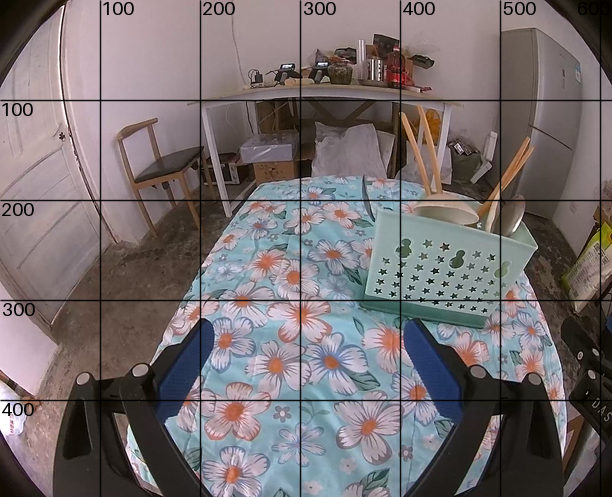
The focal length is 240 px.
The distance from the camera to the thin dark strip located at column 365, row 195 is 43.8 cm.
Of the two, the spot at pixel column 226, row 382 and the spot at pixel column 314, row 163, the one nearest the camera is the spot at pixel column 226, row 382.
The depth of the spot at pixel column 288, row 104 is 170.7 cm.
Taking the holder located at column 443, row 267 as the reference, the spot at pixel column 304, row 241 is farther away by 14.6 cm.
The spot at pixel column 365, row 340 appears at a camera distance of 23.9 cm.
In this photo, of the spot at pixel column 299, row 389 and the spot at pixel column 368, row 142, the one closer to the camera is the spot at pixel column 299, row 389.
